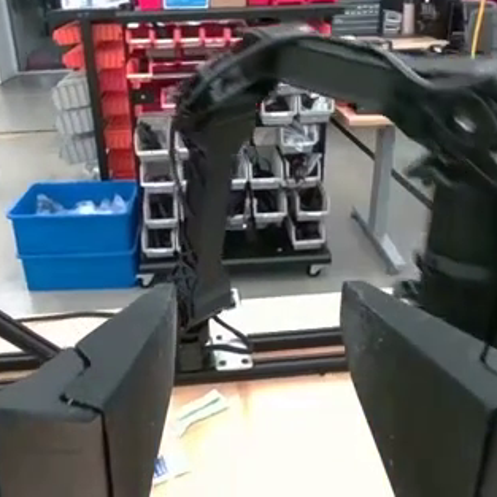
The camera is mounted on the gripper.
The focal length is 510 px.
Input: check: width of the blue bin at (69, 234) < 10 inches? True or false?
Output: False
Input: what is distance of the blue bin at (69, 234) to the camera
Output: Somewhere near 234.6 centimetres.
